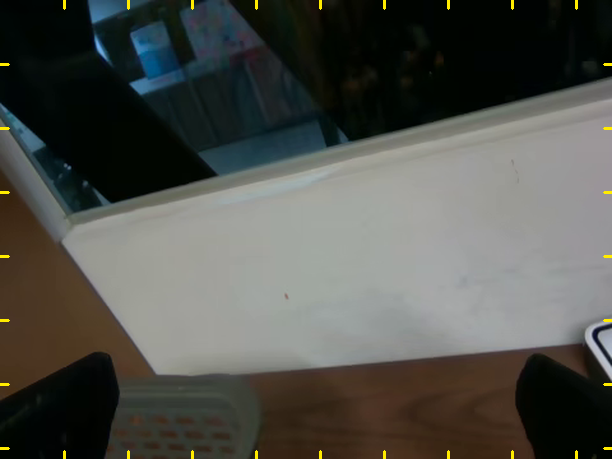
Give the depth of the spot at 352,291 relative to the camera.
The spot at 352,291 sits about 0.647 m away.

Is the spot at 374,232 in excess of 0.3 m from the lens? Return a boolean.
True

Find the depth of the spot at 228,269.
Roughly 0.670 m from the viewpoint.

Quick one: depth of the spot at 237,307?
Somewhere near 0.706 m.

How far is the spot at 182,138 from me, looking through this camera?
That's 0.617 m.

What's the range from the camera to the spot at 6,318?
Estimated at 0.594 m.

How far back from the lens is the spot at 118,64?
About 0.576 m.

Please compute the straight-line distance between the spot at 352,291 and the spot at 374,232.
About 0.112 m, straight-line.

